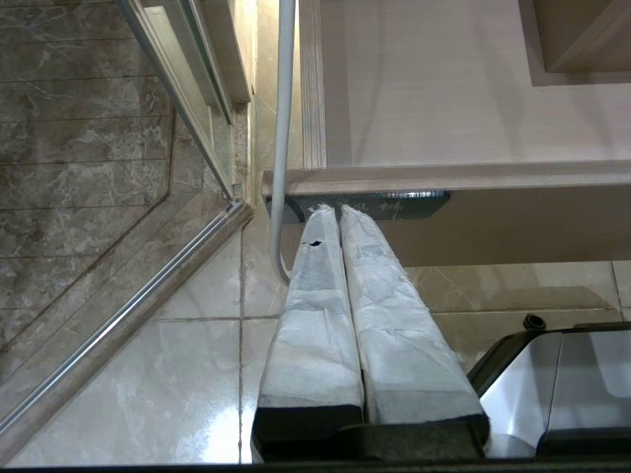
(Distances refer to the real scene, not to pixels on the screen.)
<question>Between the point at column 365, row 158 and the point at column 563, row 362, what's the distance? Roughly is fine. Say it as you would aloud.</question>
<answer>twenty-seven centimetres</answer>
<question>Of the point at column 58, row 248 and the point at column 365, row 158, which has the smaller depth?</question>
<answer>the point at column 365, row 158</answer>
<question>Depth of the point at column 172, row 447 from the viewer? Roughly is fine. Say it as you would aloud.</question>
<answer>fifty-six centimetres</answer>
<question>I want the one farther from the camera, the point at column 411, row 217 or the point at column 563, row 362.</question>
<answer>the point at column 563, row 362</answer>
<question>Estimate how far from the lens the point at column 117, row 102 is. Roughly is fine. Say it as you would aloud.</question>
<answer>sixty-seven centimetres</answer>
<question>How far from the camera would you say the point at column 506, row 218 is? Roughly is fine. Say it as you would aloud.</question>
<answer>twenty-eight centimetres</answer>
